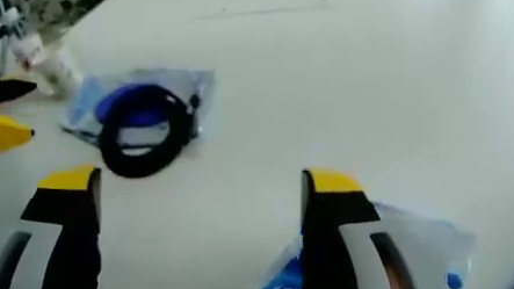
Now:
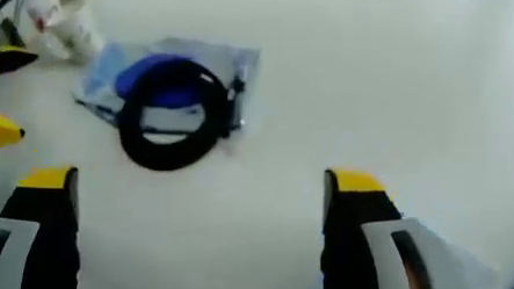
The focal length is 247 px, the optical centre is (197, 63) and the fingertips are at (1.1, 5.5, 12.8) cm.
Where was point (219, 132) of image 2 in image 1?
[182, 141]
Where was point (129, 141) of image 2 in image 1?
[109, 156]
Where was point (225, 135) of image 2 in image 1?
[186, 142]
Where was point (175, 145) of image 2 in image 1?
[146, 155]
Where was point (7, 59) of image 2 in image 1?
[7, 88]
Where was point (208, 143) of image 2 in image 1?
[174, 151]
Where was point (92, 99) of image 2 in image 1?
[76, 126]
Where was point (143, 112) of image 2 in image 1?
[119, 131]
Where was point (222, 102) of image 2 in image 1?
[183, 117]
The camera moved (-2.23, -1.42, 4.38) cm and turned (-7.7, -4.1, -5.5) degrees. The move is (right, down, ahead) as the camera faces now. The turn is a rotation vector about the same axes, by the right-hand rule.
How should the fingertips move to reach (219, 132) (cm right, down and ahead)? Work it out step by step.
Same point in image 1: (182, 141)
Lens distortion: small
With the camera's turn undone = (182, 141) rotated by (7.7, 4.1, 5.5) degrees = (194, 105)
Shift in y = 105 - 132 = -27 px
Pixels from centre = 105 - 63 = 42 px
Depth = (focal length * move down - pixels from centre * move ahead) / shift = (247 * (-1.42) - 42 * 4.38) / (-27) = (-350.74 - 183.96) / (-27) = -534.7 / (-27) = 19.8 cm
Right of the camera ~ 1.9 cm
Down from the camera ~ 5.7 cm
From the fingertips = (right, down, depth) - fingertips = (1.9, 5.7, 19.8) - (1.1, 5.5, 12.8) = (0.8, 0.2, 7.0) cm
Between the fingers? no
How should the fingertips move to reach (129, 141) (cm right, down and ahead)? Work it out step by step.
Same point in image 1: (109, 156)
Lens distortion: too large to triangulate
Estimated depth ~ 21.9 cm
Right of the camera ~ -6.4 cm
Down from the camera ~ 7.3 cm
From the fingertips = (right, down, depth) - fingertips = (-6.4, 7.3, 21.9) - (1.1, 5.5, 12.8) = (-7.5, 1.8, 9.1) cm
Between the fingers? no
